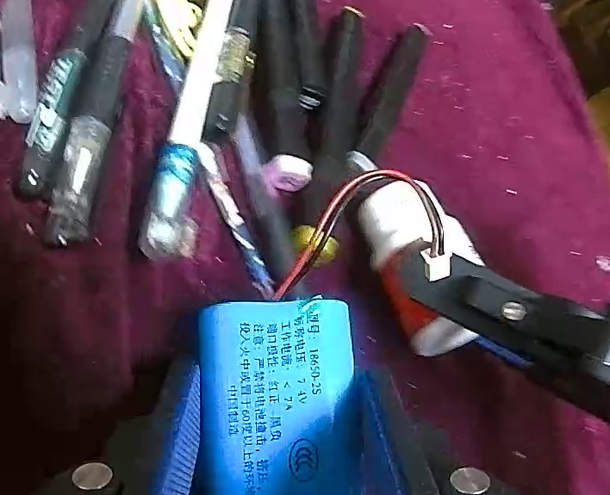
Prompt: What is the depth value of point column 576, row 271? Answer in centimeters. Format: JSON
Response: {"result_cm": 32.6}

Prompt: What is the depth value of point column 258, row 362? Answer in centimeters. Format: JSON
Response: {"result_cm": 11.2}

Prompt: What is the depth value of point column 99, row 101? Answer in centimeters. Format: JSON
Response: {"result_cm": 13.2}

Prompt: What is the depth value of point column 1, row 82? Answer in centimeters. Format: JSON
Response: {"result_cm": 12.6}

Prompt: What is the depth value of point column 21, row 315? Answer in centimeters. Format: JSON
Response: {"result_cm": 11.3}

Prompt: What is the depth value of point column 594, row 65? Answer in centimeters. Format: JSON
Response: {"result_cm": 280.0}

